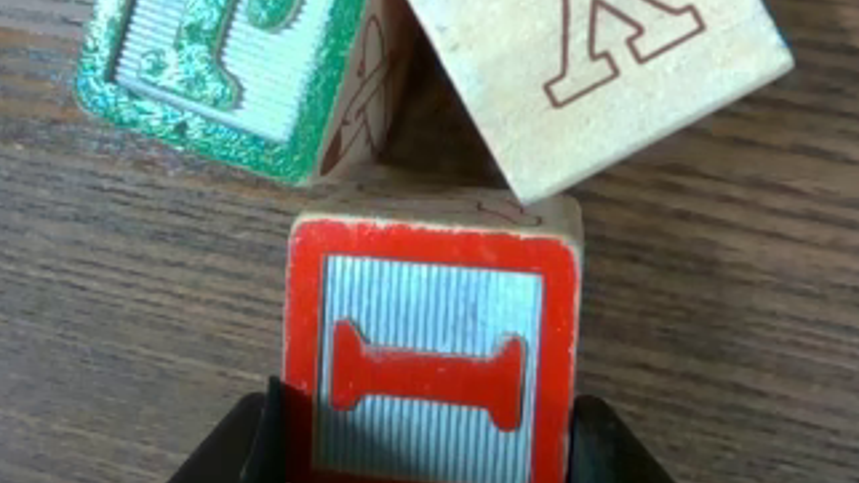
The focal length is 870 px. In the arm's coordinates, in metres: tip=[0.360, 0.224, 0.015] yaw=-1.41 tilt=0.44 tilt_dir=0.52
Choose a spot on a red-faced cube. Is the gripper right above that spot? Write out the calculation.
Red-faced cube: at (430, 273)
Spot straight below the gripper: (424, 438)
Offset right in the picture ≈ 0.001 m
Offset up in the picture ≈ 0.019 m
Picture right, in the arm's axes = (cos(yaw), sin(yaw)) = (cos(-1.41), sin(-1.41)) = (0.160, -0.987)
Picture up, in the arm's axes = (-sin(yaw), cos(yaw)) = (0.987, 0.160)
Move = offset right · picture right + offset up · picture up = 0.001 · (0.160, -0.987) + 0.019 · (0.987, 0.160) = (0.019, 0.002) m
Goal = tip + move = (0.360, 0.224) + (0.019, 0.002) = (0.379, 0.226) m
Distance to move = √(0.019² + 0.002²) = 0.019 m
Lined up (within 0.02 m)? 0.019 < 0.02, so yes
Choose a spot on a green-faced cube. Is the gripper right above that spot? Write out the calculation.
Green-faced cube: at (249, 38)
Spot straight below the gripper: (424, 438)
Offset right in the picture ≈ -0.019 m
Offset up in the picture ≈ 0.044 m
Picture right, in the arm's axes = (cos(yaw), sin(yaw)) = (cos(-1.41), sin(-1.41)) = (0.160, -0.987)
Picture up, in the arm's axes = (-sin(yaw), cos(yaw)) = (0.987, 0.160)
Move = offset right · picture right + offset up · picture up = -0.019 · (0.160, -0.987) + 0.044 · (0.987, 0.160) = (0.040, 0.026) m
Goal = tip + move = (0.360, 0.224) + (0.040, 0.026) = (0.400, 0.250) m
Distance to move = √(0.040² + 0.026²) = 0.048 m
Lined up (within 0.02 m)? 0.048 ≥ 0.02, so no
